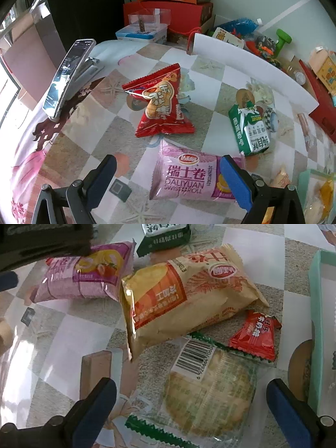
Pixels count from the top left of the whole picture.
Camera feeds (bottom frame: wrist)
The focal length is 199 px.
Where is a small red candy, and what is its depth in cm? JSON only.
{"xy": [255, 336], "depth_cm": 11.4}
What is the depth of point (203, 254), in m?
0.12
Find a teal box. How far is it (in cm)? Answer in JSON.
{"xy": [319, 276], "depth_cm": 11.5}
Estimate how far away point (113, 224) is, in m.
0.22
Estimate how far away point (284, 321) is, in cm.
13.7
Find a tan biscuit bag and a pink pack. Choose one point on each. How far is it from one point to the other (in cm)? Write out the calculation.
Tan biscuit bag: at (186, 296), depth ≈ 11.0 cm
Pink pack: at (86, 276), depth ≈ 13.7 cm
Gap across the image ≈ 8.1 cm
Depth gap = 13.7 - 11.0 = 2.7 cm
Straight-line distance = √(gap across the image² + depth gap²) = √(8.1² + 2.7²) = 8.5 cm
